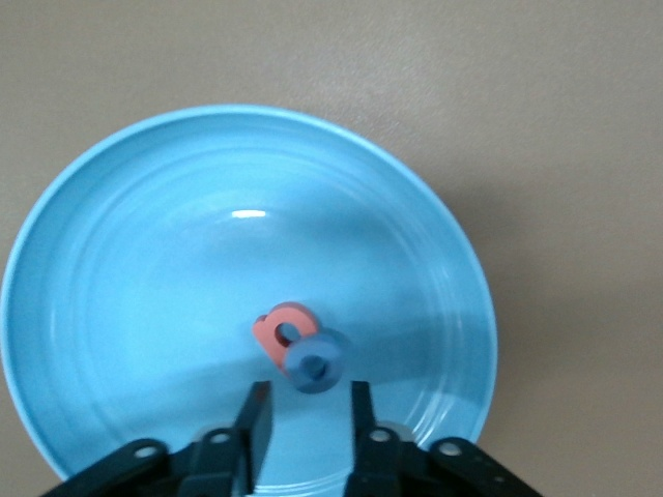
Need the farther of point (450, 438) and point (615, 98) from the camera.
point (615, 98)
How far are point (139, 317) and point (49, 239) from each other, in m?
0.048
How far is point (128, 75) away from point (406, 224), in m?
0.131
Work out how far point (139, 317) is from the camera's viewpoint. I need it in m.
0.178
Please report the distance between the lens and point (49, 239). I need it in m.
0.156
How far away from the viewer does point (406, 224) sit, in m?
0.161
What's the distance from my viewpoint to point (293, 341), in m?
0.167
